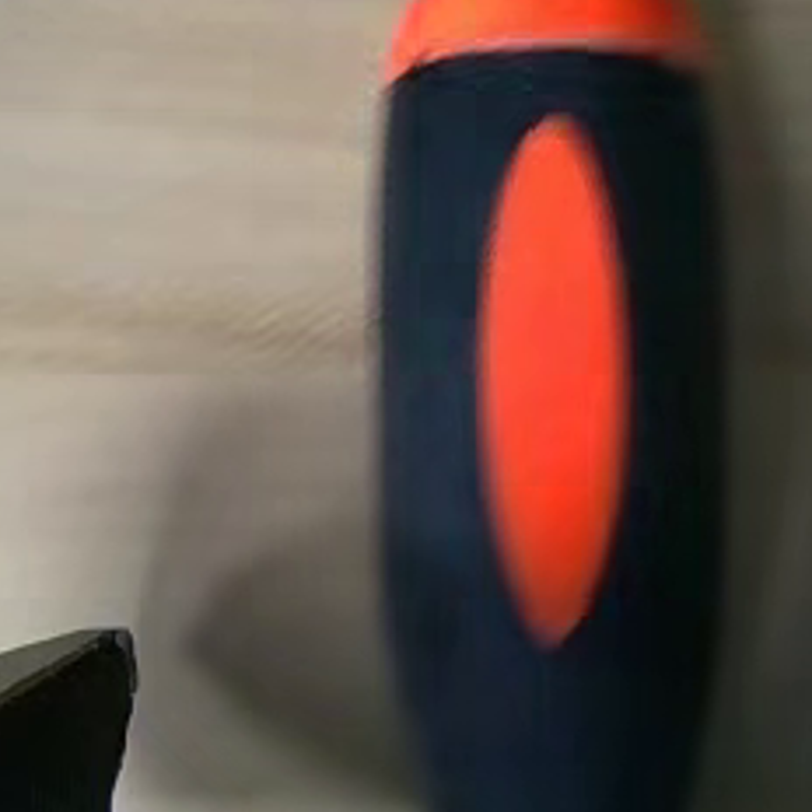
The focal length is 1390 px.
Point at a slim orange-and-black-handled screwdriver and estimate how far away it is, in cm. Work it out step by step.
Location: (551, 201)
Edge pixels: (393, 656), (712, 656)
Size in the image = 712 - 393 = 319 px
True size ≈ 2.3 cm
Distance = focal length * true size / size in the image = 1390 * 2.3 / 319 = 10.0 cm
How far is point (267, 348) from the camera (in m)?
0.113
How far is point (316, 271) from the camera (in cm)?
11.3
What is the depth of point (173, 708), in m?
0.112
